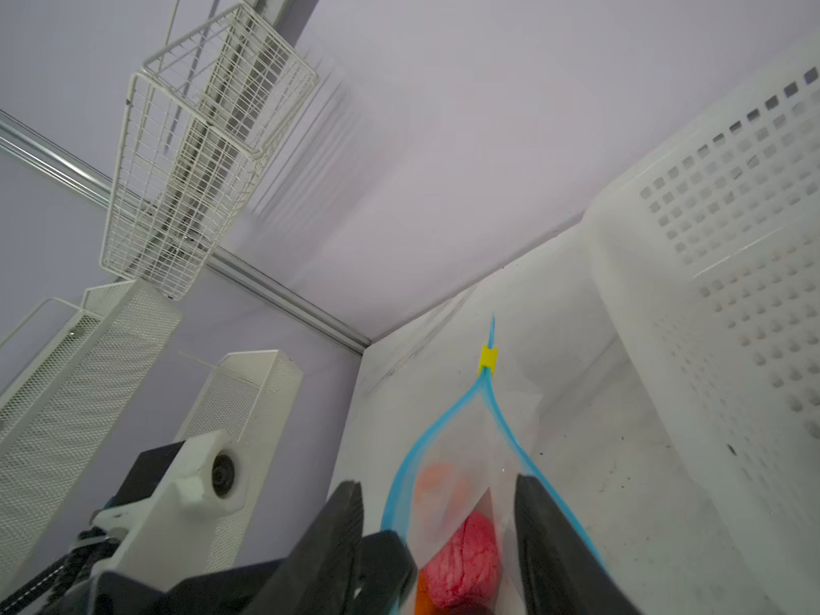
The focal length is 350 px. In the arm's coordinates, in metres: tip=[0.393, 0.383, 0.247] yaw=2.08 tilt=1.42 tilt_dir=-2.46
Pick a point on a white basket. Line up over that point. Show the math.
White basket: pixel (760, 238)
Where the gripper would land: (725, 612)
Gap right in the image ≈ 0.147 m
Gap up in the image ≈ 0.193 m
Image right, in the arm's axes = (cos(yaw), sin(yaw)) = (cos(2.08), sin(2.08)) = (-0.487, 0.873)
Image up, in the arm's axes = (-sin(yaw), cos(yaw)) = (-0.873, -0.487)
Move = gap right * image right + gap up * image up = 0.147 * (-0.487, 0.873) + 0.193 * (-0.873, -0.487) = (-0.240, 0.034) m
Goal = tip + move = (0.393, 0.383) + (-0.240, 0.034) = (0.153, 0.417) m
Length of the move = sqrt((-0.240)^2 + 0.034^2) = 0.242 m
Lined up to begin with (within 0.02 m)? 0.242 >= 0.02, so no
